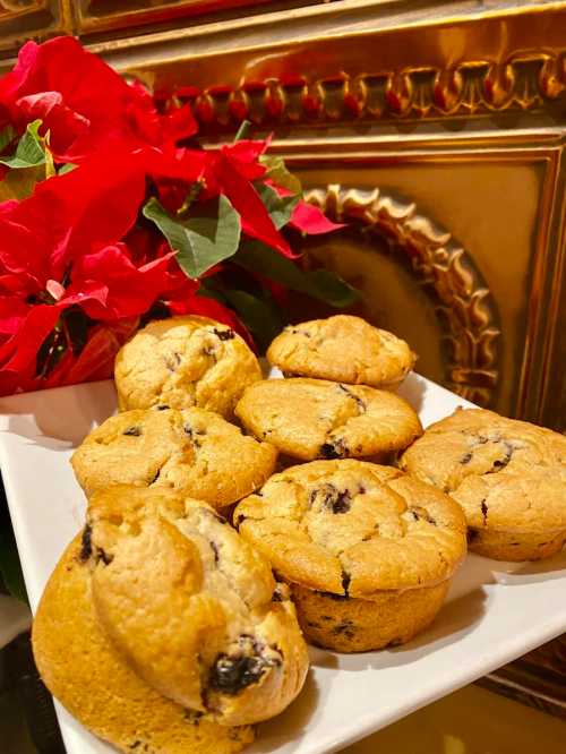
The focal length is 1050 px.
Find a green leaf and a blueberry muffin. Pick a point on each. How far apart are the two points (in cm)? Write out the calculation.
Green leaf: at (296, 275), depth: about 45.3 cm
Blueberry muffin: at (193, 606), depth: about 26.4 cm
Offset in the image plane: about 10.5 cm
Depth offset = 45.3 - 26.4 = 18.9 cm
Distance = sqrt(offset in the image plane^2 + depth offset^2) = sqrt(10.5^2 + 18.9^2) = 21.6 cm
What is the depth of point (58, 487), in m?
0.356
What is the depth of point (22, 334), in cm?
37.9
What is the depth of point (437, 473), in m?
0.343
